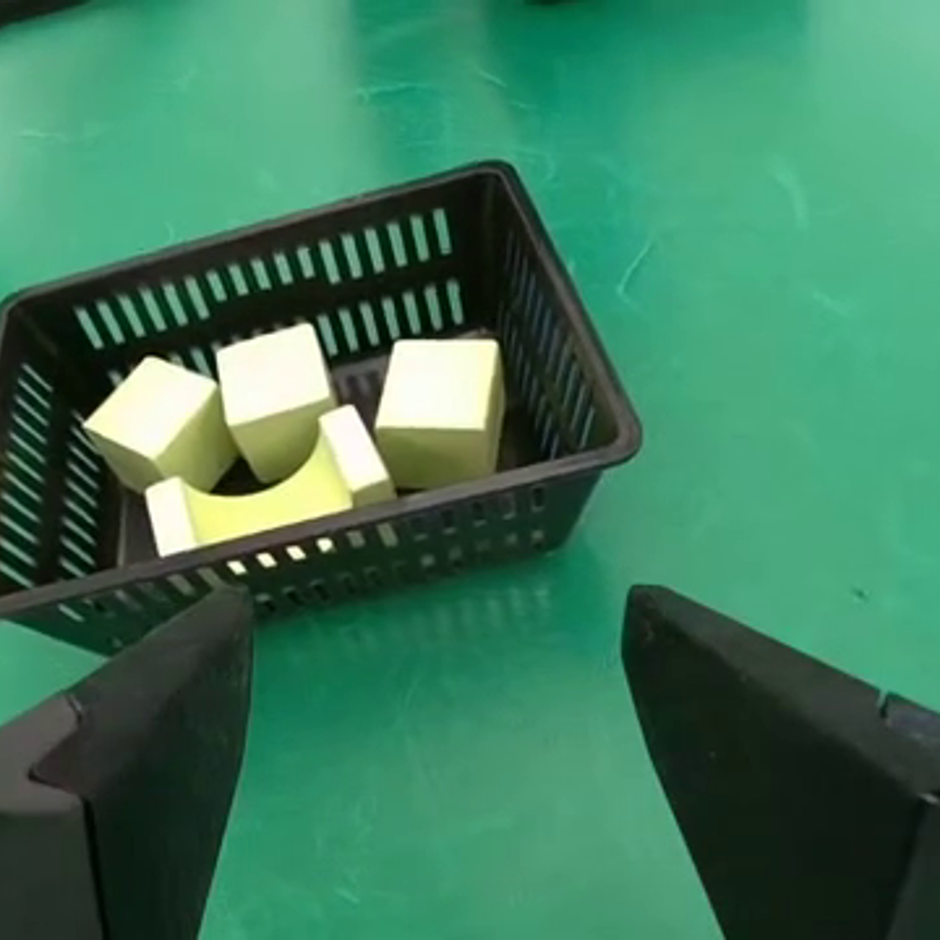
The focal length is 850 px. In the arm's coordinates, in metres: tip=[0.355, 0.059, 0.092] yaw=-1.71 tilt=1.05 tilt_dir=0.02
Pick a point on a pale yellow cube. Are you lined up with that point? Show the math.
Pale yellow cube: at (442, 392)
Going straight down, the gripper lands at: (532, 829)
Offset right in the picture ≈ -0.007 m
Offset up in the picture ≈ 0.098 m
Picture right, in the arm's axes = (cos(yaw), sin(yaw)) = (cos(-1.71), sin(-1.71)) = (-0.139, -0.990)
Picture up, in the arm's axes = (-sin(yaw), cos(yaw)) = (0.990, -0.139)
Move = offset right · picture right + offset up · picture up = -0.007 · (-0.139, -0.990) + 0.098 · (0.990, -0.139) = (0.098, -0.007) m
Target = tip + move = (0.355, 0.059) + (0.098, -0.007) = (0.453, 0.052) m
Distance to move = √(0.098² + (-0.007)²) = 0.098 m
Lined up (within 0.02 m)? 0.098 ≥ 0.02, so no
